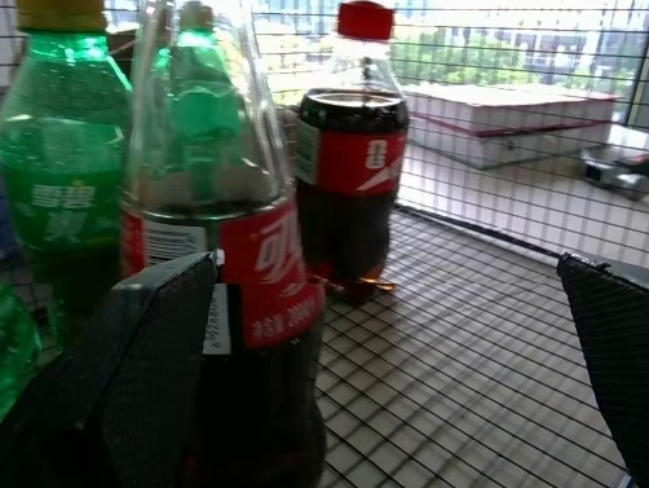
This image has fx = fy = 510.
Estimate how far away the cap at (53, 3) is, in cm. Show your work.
Actual size ≈ 2.8 cm
Opposite edges: (16, 3), (102, 3)
Size in pixels = 102 - 16 = 86 px
Depth = focal length · actual size / size in pixels = 510 · 2.8 / 86 = 16.6 cm
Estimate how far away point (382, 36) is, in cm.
24.6
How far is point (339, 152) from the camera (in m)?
0.253
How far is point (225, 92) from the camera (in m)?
0.132
